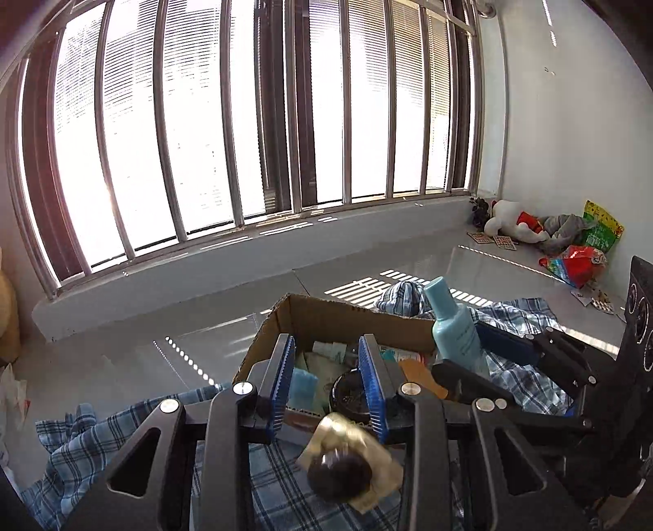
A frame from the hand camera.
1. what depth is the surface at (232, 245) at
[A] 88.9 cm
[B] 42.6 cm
B
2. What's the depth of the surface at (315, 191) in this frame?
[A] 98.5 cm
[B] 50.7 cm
B
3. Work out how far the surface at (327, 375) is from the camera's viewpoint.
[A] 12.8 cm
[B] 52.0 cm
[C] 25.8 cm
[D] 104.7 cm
C
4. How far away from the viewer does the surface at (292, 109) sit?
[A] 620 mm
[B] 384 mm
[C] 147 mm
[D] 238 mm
B
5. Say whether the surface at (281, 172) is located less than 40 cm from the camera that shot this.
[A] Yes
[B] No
B
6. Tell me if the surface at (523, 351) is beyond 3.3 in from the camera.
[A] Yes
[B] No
A
